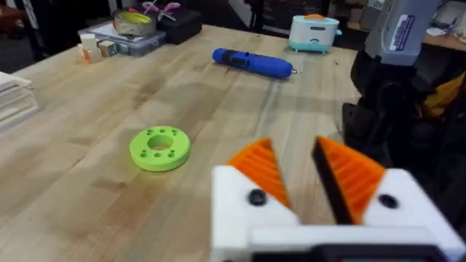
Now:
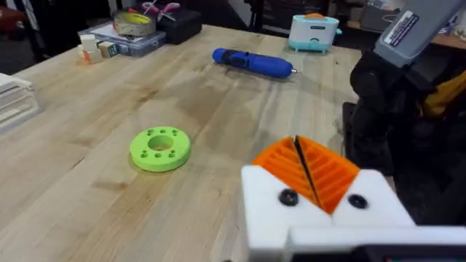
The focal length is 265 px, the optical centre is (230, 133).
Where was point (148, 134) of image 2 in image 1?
[148, 133]
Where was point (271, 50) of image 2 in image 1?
[271, 50]
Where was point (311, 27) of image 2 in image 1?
[311, 27]
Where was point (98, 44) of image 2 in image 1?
[98, 43]
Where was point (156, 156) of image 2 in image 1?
[155, 155]
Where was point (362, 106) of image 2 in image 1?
[362, 107]
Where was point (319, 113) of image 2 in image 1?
[318, 113]
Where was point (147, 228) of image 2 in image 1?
[146, 227]
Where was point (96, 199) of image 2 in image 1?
[95, 198]
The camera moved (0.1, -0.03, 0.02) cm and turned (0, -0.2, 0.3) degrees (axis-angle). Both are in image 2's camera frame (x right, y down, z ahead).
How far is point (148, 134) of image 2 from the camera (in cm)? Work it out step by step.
Same point in image 1: (148, 133)
Lens distortion: small
Without the rotation = (148, 133) rotated by (0, 0.2, -0.3) degrees = (149, 133)
Disparity in x = 149 - 148 = 1 px, too small to triangulate
Depth ~ 41.5 cm
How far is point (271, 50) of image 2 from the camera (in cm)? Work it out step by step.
Same point in image 1: (271, 50)
Lens distortion: small
Without the rotation = (271, 50) rotated by (0, 0.2, -0.3) degrees = (272, 50)
Disparity in x = 272 - 271 = 1 px, too small to triangulate
Depth ~ 80.3 cm
